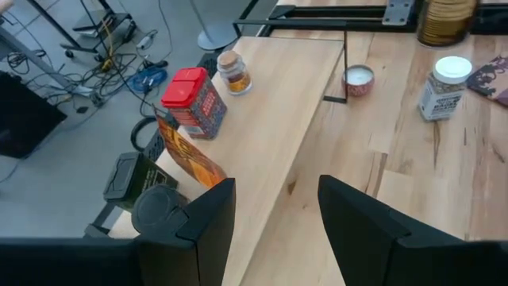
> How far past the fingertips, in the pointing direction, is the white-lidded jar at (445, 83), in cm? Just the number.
29.2
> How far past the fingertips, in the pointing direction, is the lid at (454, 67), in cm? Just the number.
29.1
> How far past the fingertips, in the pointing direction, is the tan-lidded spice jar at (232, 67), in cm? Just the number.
29.1
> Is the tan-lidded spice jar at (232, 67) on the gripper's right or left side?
left
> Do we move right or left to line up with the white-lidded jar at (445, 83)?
right
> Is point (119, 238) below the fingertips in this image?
yes
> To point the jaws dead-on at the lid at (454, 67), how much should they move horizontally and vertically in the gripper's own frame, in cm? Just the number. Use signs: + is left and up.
(-27.7, 3.6)
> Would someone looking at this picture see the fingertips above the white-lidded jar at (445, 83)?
no
